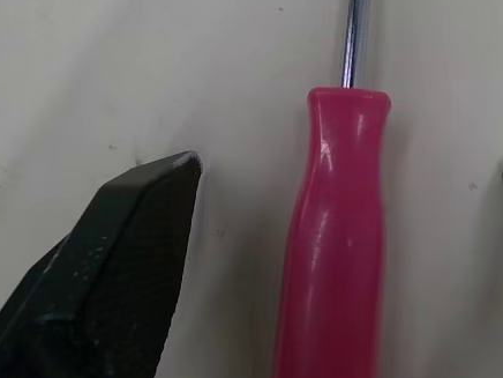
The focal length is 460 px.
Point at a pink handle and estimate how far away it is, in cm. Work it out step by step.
Location: (338, 252)
Opposite edges: (287, 248), (383, 256)
Size in the image = √((383 − 287)² + (256 − 248)²) = 96 px
Physical size ≈ 1.9 cm
Depth = focal length × physical size ÷ size in the image = 460 × 1.9 ÷ 96 = 9.1 cm
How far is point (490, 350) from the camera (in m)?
0.095
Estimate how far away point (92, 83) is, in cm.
11.1
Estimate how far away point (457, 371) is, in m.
0.095
